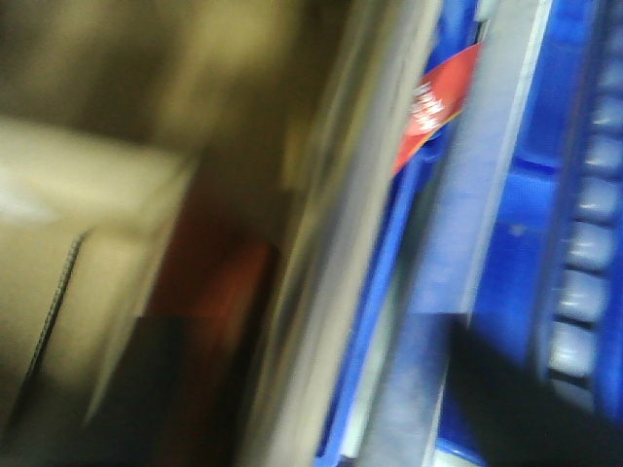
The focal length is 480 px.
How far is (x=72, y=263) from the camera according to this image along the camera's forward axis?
0.867 feet

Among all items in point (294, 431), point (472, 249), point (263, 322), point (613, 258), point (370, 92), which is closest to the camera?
point (294, 431)

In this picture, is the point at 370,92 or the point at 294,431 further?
the point at 370,92

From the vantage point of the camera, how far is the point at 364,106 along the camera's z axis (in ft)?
0.418

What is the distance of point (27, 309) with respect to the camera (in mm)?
258

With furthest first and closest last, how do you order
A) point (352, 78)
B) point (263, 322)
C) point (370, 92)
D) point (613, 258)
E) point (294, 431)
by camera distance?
point (613, 258)
point (263, 322)
point (352, 78)
point (370, 92)
point (294, 431)

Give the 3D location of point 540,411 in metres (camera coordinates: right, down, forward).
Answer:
(0.039, 0.033, 0.083)

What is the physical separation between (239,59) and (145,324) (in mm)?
244

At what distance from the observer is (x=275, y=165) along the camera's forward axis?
0.982 ft

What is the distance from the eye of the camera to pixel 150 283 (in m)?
0.138

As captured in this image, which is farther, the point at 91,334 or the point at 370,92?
the point at 91,334

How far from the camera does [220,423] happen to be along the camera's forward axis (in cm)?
16.1

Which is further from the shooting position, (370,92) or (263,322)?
(263,322)

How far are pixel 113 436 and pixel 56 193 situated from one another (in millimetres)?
125

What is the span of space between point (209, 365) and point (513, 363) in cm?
9.2

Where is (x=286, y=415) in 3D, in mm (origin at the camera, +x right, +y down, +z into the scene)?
(-5, 43, 105)

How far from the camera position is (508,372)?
94 mm

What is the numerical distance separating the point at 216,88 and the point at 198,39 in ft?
0.124

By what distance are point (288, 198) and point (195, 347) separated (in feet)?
0.576

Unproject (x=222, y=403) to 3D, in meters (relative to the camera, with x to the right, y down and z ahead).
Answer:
(-0.030, 0.062, 0.164)

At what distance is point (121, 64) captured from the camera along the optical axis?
31.6 centimetres

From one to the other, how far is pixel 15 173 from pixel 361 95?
0.127 m

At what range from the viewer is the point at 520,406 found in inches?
3.39
